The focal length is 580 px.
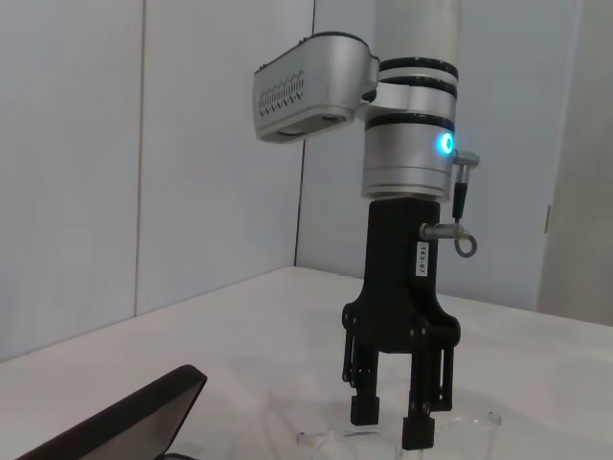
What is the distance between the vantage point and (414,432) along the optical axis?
13.47 inches

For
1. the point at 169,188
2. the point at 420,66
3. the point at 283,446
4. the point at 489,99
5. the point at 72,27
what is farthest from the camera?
the point at 489,99

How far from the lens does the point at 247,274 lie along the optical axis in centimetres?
89.8

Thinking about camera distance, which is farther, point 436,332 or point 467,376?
point 467,376

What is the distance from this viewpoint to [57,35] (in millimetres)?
523

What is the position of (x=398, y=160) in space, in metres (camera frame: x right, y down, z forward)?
(0.056, -0.041, 0.333)

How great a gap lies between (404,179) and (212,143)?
465 millimetres

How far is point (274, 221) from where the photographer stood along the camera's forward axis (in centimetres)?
93.6

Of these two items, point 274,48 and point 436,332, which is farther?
point 274,48

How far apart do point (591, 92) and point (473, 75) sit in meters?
1.04

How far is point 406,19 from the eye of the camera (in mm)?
333

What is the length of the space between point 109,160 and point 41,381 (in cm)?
22.6

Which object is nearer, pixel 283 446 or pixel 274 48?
pixel 283 446

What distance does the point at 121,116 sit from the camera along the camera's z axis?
1.988 ft

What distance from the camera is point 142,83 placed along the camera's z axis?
0.62 m

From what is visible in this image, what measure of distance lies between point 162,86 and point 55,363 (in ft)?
1.03

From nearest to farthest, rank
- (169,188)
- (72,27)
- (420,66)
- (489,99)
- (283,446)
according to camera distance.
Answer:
(420,66), (283,446), (72,27), (169,188), (489,99)

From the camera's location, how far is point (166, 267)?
71.8cm

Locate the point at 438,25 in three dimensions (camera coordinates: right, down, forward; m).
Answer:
(0.078, -0.117, 0.332)

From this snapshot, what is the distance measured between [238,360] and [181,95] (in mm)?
318

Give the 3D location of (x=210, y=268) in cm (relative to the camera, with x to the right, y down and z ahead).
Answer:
(-12.4, 5.0, 80.3)

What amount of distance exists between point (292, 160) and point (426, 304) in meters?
0.65

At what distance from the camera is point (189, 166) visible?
2.363ft
